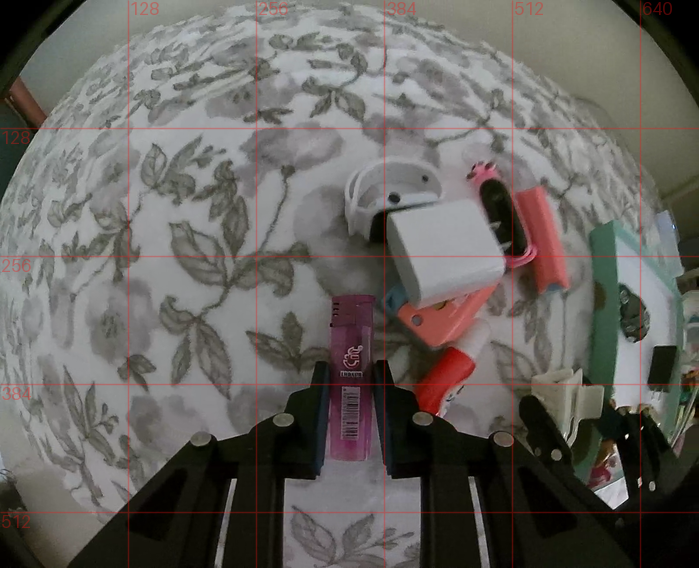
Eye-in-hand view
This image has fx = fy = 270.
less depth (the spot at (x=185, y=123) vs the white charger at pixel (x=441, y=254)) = the white charger at pixel (x=441, y=254)
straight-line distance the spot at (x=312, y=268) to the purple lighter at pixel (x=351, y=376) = 6.1 centimeters
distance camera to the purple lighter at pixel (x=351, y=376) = 11.3 centimeters
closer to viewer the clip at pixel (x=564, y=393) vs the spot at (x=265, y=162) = the clip at pixel (x=564, y=393)
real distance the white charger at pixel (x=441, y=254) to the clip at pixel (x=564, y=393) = 10.7 centimeters
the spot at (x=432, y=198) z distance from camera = 12.1 centimeters
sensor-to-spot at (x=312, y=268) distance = 14.2 centimeters
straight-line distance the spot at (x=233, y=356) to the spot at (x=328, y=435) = 6.4 centimeters
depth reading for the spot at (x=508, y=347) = 14.4 centimeters
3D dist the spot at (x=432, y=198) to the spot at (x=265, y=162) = 10.6 centimeters
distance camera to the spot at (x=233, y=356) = 13.2 centimeters
